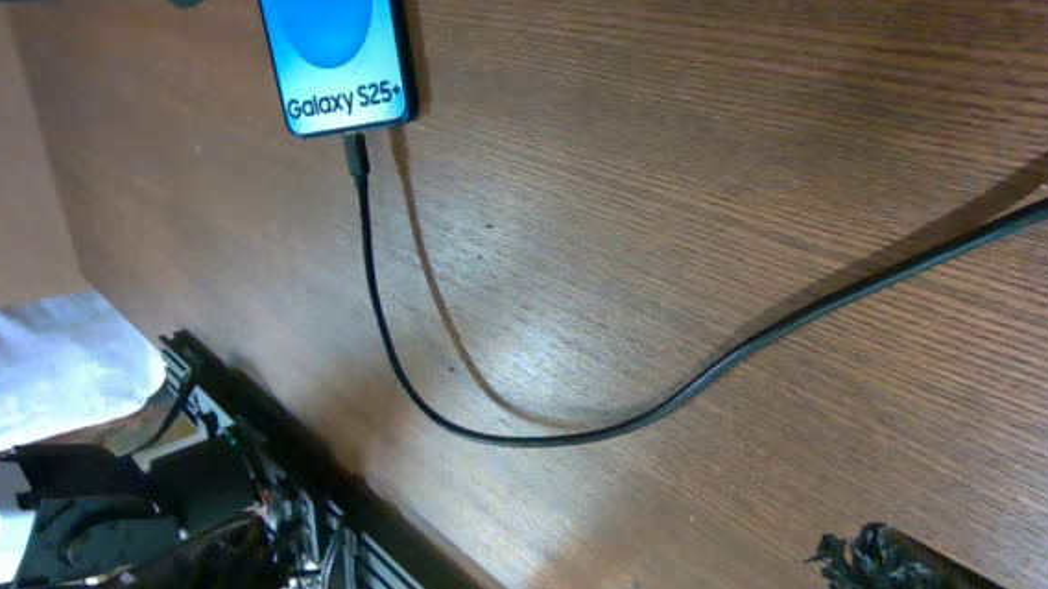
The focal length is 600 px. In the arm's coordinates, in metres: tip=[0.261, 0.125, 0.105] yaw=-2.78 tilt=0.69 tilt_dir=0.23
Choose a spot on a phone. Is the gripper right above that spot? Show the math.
Phone: at (340, 50)
Going straight down, the gripper lands at: (817, 341)
Gap right in the image ≈ -0.216 m
Gap up in the image ≈ 0.092 m
Image right, in the arm's axes = (cos(yaw), sin(yaw)) = (cos(-2.78), sin(-2.78)) = (-0.935, -0.354)
Image up, in the arm's axes = (-sin(yaw), cos(yaw)) = (0.354, -0.935)
Move = gap right × image right + gap up × image up = -0.216 × (-0.935, -0.354) + 0.092 × (0.354, -0.935) = (0.235, -0.010) m
Goal = tip + move = (0.261, 0.125) + (0.235, -0.010) = (0.496, 0.115) m
Distance to move = √(0.235² + (-0.010)²) = 0.235 m
Lined up (within 0.02 m)? 0.235 ≥ 0.02, so no
